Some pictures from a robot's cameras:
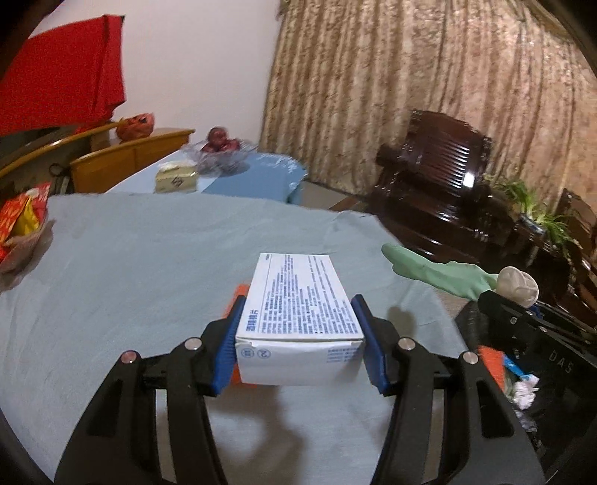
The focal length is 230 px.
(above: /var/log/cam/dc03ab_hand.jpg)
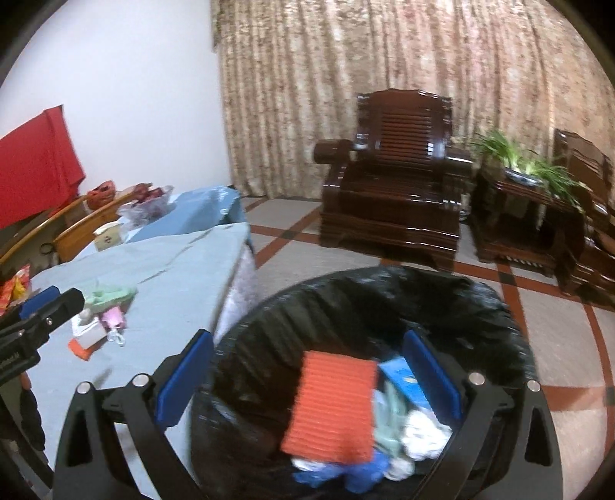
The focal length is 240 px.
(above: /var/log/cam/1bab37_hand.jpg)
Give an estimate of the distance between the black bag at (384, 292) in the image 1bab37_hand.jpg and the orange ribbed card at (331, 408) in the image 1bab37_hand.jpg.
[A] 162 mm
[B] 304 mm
[A] 162 mm
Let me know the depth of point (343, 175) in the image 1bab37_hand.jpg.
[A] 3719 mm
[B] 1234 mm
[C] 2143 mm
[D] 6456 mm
[B] 1234 mm
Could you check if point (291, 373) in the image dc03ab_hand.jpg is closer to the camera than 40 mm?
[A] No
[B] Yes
[A] No
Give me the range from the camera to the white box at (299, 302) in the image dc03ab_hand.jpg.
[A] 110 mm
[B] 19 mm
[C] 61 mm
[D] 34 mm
[A] 110 mm
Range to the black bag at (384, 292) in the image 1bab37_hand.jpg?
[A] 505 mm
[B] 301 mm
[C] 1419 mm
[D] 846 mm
[B] 301 mm
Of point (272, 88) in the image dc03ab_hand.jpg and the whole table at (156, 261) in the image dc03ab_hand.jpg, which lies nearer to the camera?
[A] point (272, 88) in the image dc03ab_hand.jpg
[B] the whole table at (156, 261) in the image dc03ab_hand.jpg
[B] the whole table at (156, 261) in the image dc03ab_hand.jpg
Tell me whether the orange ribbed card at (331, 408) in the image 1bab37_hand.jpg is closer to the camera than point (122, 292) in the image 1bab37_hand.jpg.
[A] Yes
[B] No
[A] Yes
